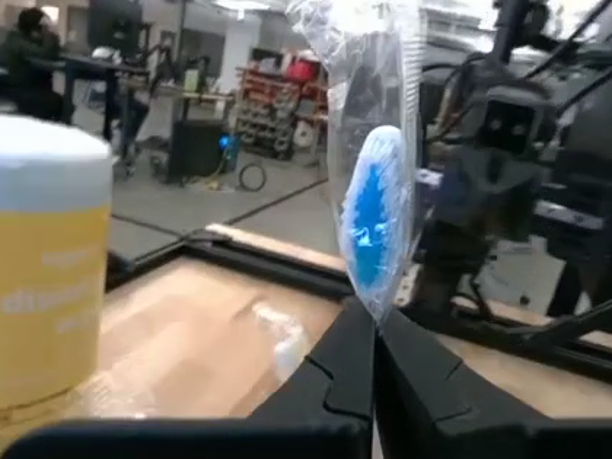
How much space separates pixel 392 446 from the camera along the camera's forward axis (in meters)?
0.082

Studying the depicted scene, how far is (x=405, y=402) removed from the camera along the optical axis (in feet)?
0.236

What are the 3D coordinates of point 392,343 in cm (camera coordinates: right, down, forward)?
(1.5, 2.0, 8.3)

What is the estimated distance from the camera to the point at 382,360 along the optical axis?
0.085 meters

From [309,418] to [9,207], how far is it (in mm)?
199

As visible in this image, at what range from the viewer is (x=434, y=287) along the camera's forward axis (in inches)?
23.48

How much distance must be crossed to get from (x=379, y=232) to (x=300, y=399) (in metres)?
0.046

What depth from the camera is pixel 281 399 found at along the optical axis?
63 millimetres

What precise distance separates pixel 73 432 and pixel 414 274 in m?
0.596

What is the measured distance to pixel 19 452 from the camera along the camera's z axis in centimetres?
3.6

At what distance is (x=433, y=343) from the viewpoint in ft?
0.266

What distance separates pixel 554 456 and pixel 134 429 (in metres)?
0.032

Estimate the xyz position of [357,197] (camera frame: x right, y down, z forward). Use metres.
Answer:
(0.011, -0.007, 0.101)

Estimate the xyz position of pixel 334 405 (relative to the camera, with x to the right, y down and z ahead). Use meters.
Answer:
(0.004, 0.023, 0.061)

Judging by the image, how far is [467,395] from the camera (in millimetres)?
63

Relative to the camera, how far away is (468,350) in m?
0.609

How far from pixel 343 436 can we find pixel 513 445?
1.6 centimetres
